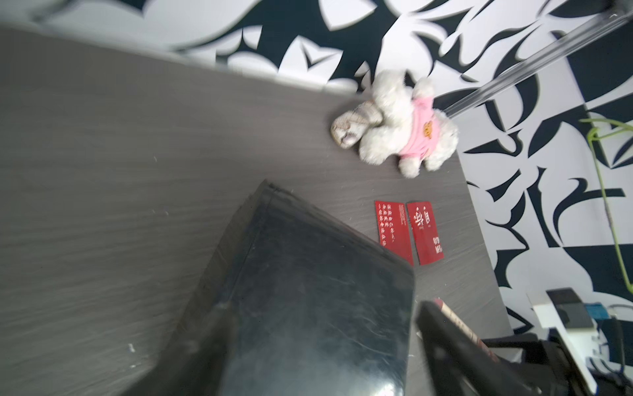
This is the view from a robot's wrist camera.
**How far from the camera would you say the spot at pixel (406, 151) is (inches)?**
I'd estimate 21.3 in.

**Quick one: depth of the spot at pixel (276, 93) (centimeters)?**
Roughly 44.0 cm from the viewpoint.

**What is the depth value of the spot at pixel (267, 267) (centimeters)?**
Roughly 16.7 cm from the viewpoint.

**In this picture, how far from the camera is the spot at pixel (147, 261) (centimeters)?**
Maybe 27.1 cm.

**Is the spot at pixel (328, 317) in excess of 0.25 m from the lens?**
no

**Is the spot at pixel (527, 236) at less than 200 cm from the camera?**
yes

